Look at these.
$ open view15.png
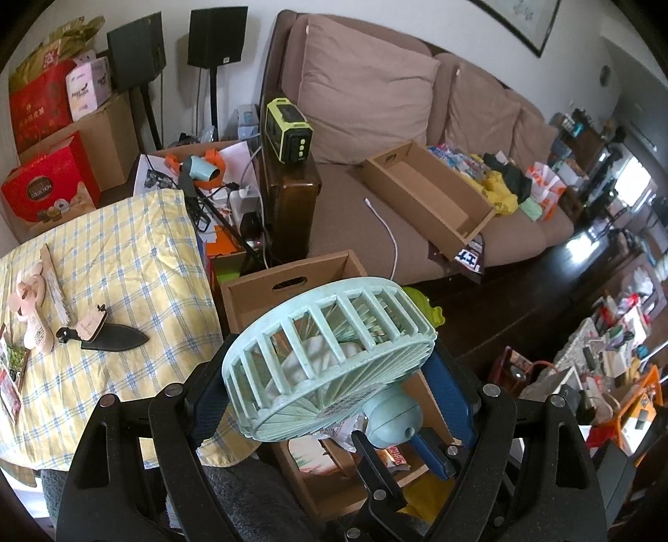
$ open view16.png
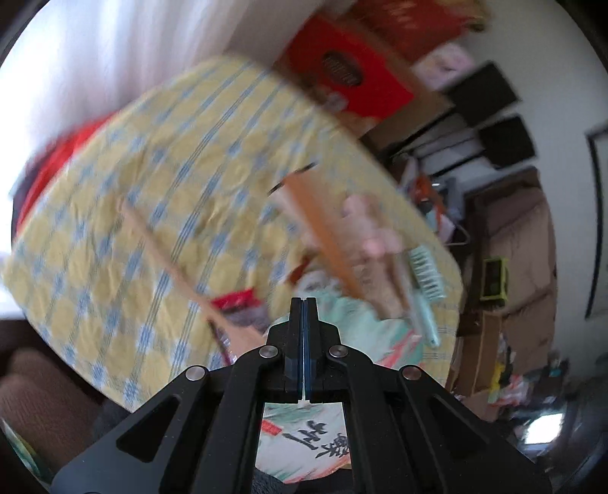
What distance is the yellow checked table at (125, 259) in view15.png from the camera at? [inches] roughly 10.5 in
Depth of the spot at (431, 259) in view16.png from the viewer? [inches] roughly 10.7 in
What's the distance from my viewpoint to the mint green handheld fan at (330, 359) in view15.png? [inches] roughly 2.7 in
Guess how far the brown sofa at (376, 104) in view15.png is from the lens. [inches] roughly 28.1 in
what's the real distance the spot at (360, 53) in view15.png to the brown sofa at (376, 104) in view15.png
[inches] roughly 7.5 in
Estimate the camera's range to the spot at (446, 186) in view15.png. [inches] roughly 30.0 in
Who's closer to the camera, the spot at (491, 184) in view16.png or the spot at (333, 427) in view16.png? the spot at (333, 427) in view16.png
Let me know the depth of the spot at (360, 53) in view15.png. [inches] roughly 24.0 in
